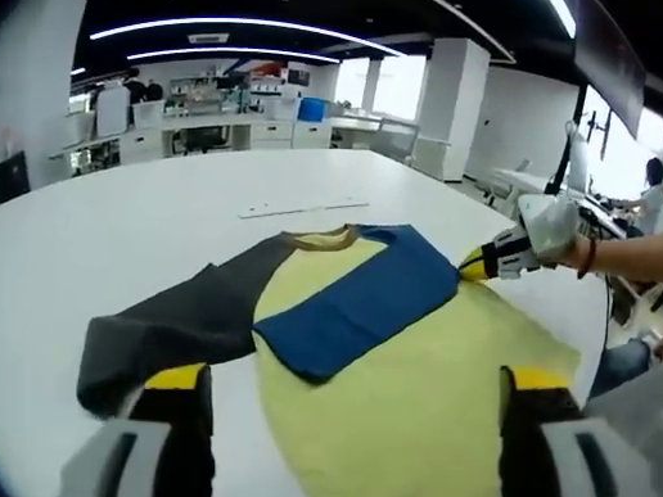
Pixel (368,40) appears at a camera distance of 15.4 ft.
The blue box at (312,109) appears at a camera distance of 8.2 ft.
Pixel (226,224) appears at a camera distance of 1.5 ft.
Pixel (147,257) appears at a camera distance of 1.1 ft.
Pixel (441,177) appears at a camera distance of 12.7 ft.
